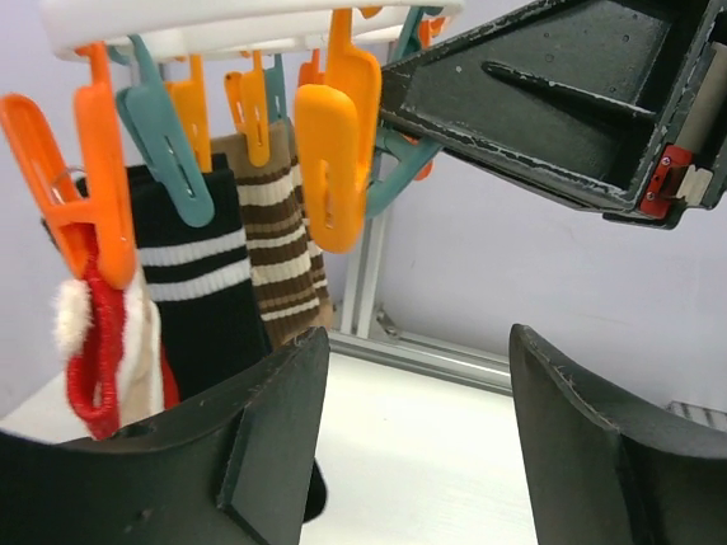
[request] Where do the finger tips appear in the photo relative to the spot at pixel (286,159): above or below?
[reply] below
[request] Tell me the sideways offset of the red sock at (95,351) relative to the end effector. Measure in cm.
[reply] 10 cm to the left
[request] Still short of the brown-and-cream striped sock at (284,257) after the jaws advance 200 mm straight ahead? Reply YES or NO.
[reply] NO
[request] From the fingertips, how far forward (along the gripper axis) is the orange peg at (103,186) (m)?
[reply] roughly 0.03 m
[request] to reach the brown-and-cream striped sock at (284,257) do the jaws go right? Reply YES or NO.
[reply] NO
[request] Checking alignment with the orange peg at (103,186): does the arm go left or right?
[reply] left
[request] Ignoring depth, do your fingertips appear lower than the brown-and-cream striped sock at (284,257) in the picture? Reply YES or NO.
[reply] YES
